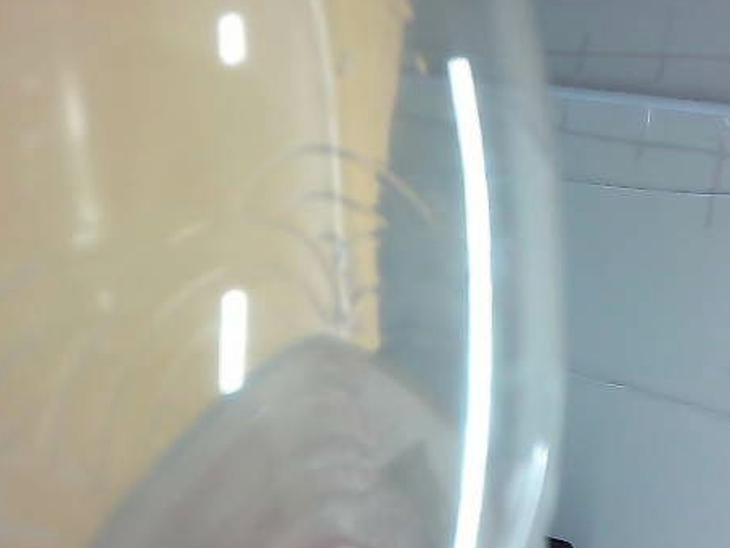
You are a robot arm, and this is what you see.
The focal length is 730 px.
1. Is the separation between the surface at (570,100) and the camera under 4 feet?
No.
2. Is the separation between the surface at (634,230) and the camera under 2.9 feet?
No.
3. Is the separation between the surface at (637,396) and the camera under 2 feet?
No.
